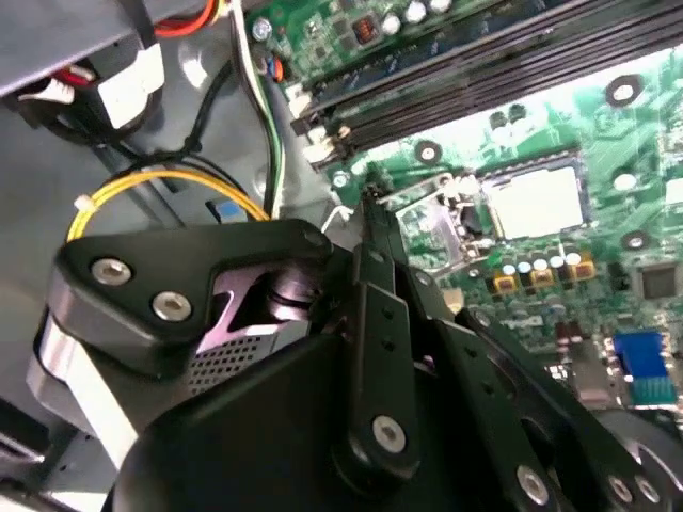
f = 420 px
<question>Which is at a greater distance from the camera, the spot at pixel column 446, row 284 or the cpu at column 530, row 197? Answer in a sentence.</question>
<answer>As for the spot at pixel column 446, row 284 and the cpu at column 530, row 197, the farther away is the spot at pixel column 446, row 284.</answer>
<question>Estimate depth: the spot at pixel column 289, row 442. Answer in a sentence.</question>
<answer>The depth of the spot at pixel column 289, row 442 is 2.4 in.</answer>
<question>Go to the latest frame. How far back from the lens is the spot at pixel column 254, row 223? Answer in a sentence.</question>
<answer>The camera sees the spot at pixel column 254, row 223 at a depth of 4.2 in.</answer>
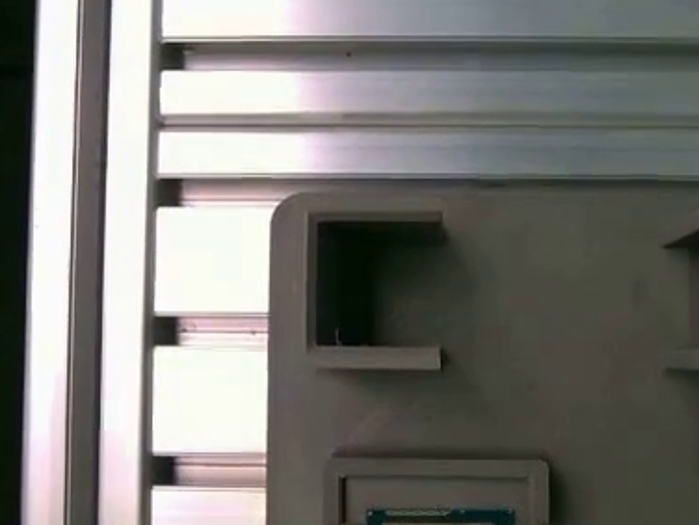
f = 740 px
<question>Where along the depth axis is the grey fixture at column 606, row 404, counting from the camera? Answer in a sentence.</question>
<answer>Looking through the camera, the grey fixture at column 606, row 404 is about 7.5 in away.</answer>
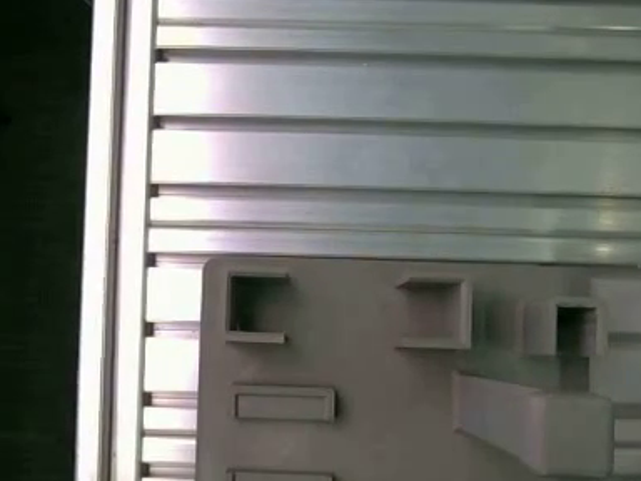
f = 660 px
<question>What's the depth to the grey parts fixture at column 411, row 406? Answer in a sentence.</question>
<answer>The camera is separated from the grey parts fixture at column 411, row 406 by 14.3 in.</answer>
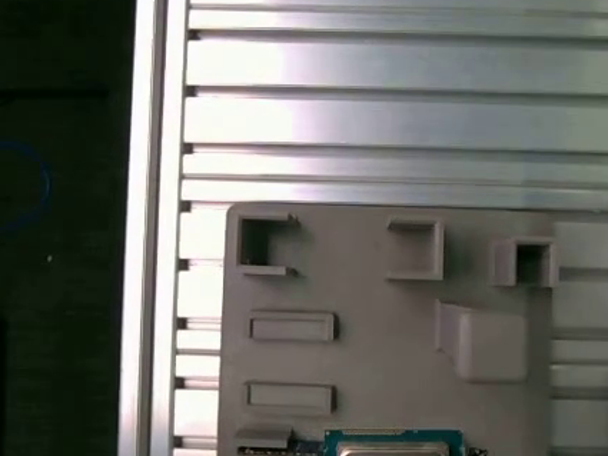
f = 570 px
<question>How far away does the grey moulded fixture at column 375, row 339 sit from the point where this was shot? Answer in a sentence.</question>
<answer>From where the picture was taken, the grey moulded fixture at column 375, row 339 is about 14.4 in away.</answer>
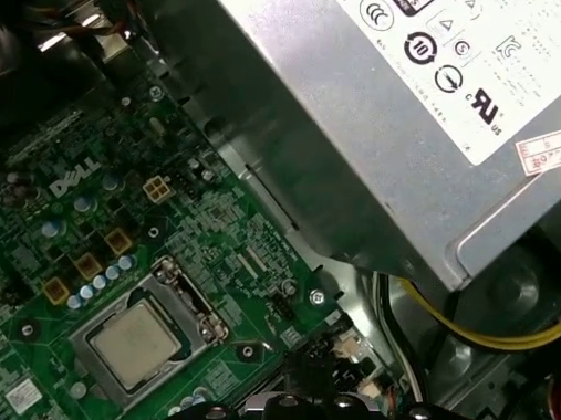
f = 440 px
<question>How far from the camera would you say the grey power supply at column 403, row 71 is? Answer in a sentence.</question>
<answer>The depth at the grey power supply at column 403, row 71 is 3.4 in.</answer>
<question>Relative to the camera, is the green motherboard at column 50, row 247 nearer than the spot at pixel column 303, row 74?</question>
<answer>no</answer>
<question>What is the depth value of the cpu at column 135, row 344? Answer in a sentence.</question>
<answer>From the viewpoint of this photo, the cpu at column 135, row 344 is 8.2 in away.</answer>
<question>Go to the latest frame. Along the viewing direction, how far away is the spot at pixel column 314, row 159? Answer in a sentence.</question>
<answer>Measured from the camera, the spot at pixel column 314, row 159 is 4.1 in away.</answer>
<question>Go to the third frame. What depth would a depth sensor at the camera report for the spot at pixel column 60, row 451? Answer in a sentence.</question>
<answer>The photo places the spot at pixel column 60, row 451 at a depth of 45.4 in.</answer>
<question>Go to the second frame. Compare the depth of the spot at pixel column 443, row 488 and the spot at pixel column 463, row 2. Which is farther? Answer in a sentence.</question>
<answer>Of the two, the spot at pixel column 443, row 488 and the spot at pixel column 463, row 2, the farther is the spot at pixel column 463, row 2.</answer>
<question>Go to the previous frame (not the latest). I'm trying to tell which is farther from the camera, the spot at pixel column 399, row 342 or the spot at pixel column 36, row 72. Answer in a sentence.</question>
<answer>Of the spot at pixel column 399, row 342 and the spot at pixel column 36, row 72, the one sitting further away is the spot at pixel column 36, row 72.</answer>
